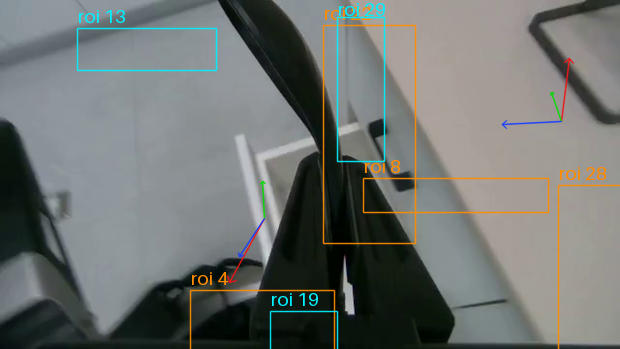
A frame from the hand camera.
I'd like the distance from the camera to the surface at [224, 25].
1.50 metres

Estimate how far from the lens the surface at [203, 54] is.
1.44 metres

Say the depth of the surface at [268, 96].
1.28 metres

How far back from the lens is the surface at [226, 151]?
1.22 metres

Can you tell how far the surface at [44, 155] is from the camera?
1.39 metres

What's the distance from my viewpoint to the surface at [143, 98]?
1.41 metres

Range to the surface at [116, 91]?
1.46 metres

